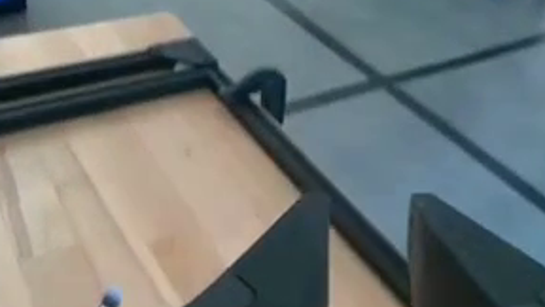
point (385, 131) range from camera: 228.3cm
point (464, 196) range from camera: 202.8cm
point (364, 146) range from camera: 219.4cm
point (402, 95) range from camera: 249.6cm
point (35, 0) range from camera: 281.2cm
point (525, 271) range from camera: 7.5cm
